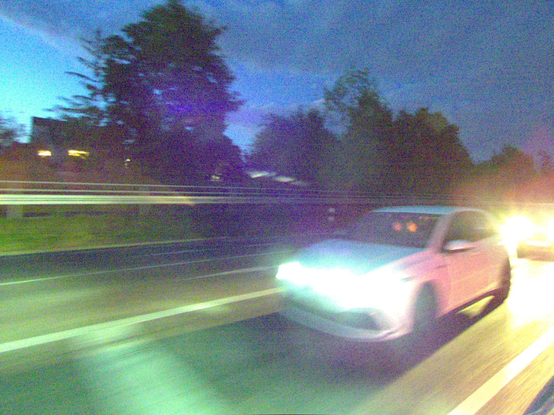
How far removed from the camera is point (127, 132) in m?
36.0

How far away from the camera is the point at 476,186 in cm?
3953

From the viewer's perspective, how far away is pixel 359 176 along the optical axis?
90.4 feet

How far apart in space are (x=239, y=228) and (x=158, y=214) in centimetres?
334

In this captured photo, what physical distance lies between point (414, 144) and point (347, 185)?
9.11 metres

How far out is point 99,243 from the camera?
11.3 metres

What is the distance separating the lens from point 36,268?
7.92 m

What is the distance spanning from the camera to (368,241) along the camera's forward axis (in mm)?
4327

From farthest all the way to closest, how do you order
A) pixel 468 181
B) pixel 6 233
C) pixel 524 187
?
pixel 524 187, pixel 468 181, pixel 6 233

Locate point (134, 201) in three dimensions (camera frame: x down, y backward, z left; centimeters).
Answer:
(-24, -1350, 550)

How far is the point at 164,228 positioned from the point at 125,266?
5305 millimetres

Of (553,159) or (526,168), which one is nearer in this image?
(526,168)

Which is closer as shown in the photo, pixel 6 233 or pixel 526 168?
pixel 6 233

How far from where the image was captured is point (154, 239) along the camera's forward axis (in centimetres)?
1228

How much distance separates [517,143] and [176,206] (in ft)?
189

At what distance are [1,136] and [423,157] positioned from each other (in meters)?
35.9

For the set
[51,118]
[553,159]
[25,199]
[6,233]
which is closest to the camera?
[6,233]

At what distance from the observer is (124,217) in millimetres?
13056

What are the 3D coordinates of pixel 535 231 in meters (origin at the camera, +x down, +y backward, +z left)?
(0.66, -9.45, -7.30)

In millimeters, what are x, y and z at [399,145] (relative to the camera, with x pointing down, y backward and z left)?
(-4952, -28234, -10188)

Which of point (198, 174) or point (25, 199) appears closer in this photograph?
point (25, 199)

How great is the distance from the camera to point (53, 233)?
11.2 metres

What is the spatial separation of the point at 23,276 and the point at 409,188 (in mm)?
29668
